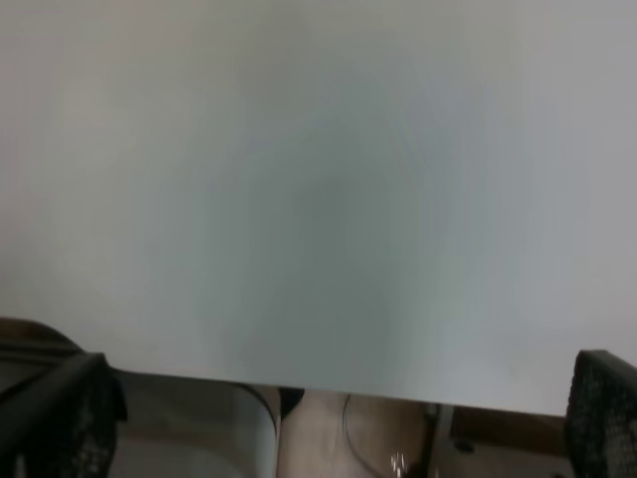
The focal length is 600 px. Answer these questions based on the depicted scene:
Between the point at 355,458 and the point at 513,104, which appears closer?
the point at 513,104

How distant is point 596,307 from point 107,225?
249 mm

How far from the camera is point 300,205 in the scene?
0.308 m

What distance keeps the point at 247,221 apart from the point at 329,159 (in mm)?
52

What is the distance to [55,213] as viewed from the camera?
31.0 cm

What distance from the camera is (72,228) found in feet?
1.015

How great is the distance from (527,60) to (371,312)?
0.485ft

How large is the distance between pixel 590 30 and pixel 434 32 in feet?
0.254

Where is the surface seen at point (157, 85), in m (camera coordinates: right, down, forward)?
(-0.082, -0.078, 0.307)

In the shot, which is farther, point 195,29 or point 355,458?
point 355,458

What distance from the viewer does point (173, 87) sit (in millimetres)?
307

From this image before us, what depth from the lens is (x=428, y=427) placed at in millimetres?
1047

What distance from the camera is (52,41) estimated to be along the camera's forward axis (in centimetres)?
30.8

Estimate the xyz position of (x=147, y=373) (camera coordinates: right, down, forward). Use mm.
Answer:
(-87, 68, 308)

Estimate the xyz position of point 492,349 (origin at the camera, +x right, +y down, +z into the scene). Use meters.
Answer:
(0.086, 0.055, 0.306)

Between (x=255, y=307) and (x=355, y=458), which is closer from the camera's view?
(x=255, y=307)

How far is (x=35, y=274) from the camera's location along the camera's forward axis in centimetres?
31.0

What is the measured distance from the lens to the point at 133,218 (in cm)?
30.9

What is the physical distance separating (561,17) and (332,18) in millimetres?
114

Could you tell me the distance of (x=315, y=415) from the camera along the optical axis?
106.5cm

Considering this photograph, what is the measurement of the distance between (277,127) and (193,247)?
0.074 meters
